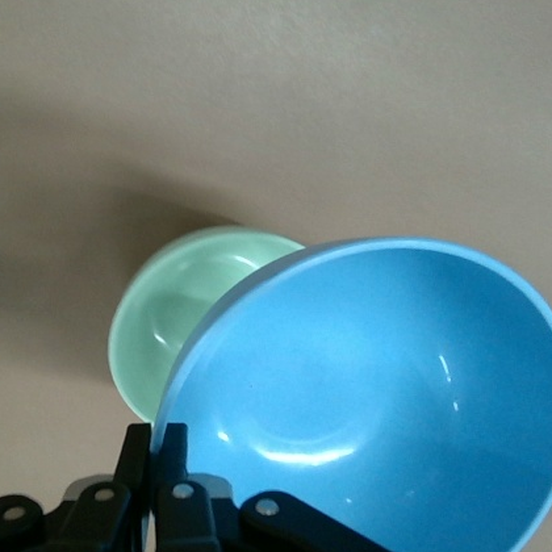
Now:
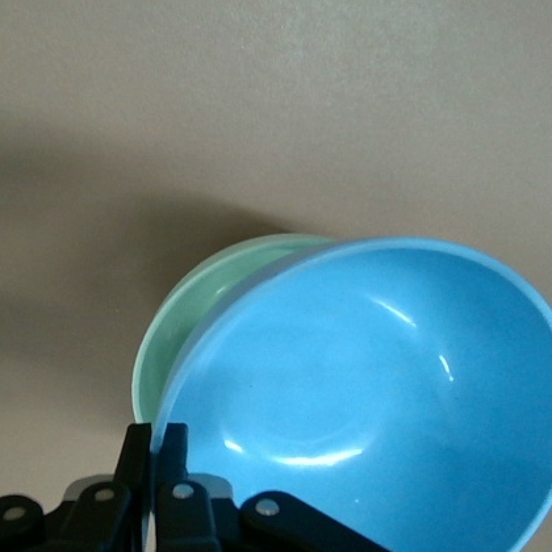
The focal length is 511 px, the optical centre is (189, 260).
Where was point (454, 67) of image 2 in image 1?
[369, 101]
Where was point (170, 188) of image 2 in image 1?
[141, 183]
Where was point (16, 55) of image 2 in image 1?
[20, 68]
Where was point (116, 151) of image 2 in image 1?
[99, 151]
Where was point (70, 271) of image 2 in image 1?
[55, 247]
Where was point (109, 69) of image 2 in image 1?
[97, 84]
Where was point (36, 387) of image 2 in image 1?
[19, 343]
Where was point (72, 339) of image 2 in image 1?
[53, 304]
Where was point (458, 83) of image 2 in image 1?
[371, 113]
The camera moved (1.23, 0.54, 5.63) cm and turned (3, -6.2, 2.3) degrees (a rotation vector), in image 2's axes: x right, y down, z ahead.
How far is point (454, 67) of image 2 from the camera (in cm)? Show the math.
In image 1: (369, 101)
Lens distortion: small
Corrected for the turn = (369, 101) rotated by (-3, 6.2, -2.3) degrees = (424, 115)
Parallax in y = 115 − 67 = 48 px
Pixels from centre = 115 − 260 = -145 px
Depth = (focal length × move down − pixels from centre × move ahead) ÷ parallax = (511 × 0.54 − (-145) × 5.63) ÷ 48 = (275.94 − (-816.35)) ÷ 48 = 1092.29 ÷ 48 = 22.8 cm
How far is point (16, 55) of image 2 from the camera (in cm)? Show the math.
In image 1: (20, 68)
Lens distortion: small
Corrected for the turn = (20, 68) rotated by (-3, 6.2, -2.3) degrees = (75, 109)
Parallax in x = 75 − 16 = 59 px
Pixels from centre = 75 − 189 = -114 px
Depth = (focal length × move right − pixels from centre × move ahead) ÷ parallax = (511 × 1.23 − (-114) × 5.63) ÷ 59 = (628.53 − (-641.82)) ÷ 59 = 1270.35 ÷ 59 = 21.5 cm
